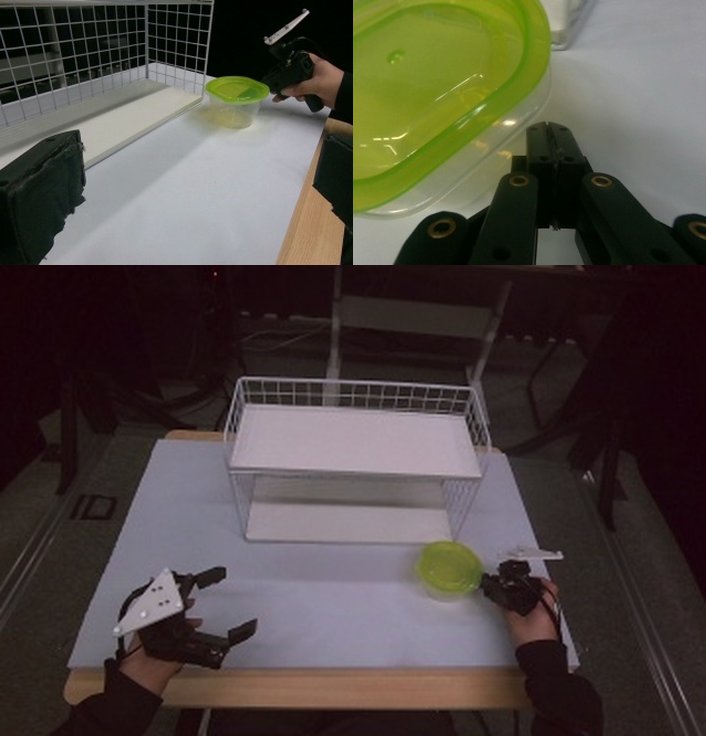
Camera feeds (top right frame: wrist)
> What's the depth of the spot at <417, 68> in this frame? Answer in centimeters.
16.1 centimeters
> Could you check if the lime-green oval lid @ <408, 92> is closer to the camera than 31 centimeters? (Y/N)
Y
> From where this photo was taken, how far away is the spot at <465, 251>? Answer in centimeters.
5.5 centimeters
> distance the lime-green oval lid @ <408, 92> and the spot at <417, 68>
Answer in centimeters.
2.1 centimeters
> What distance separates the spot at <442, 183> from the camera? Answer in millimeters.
105 millimeters
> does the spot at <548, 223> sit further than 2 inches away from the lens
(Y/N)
Y
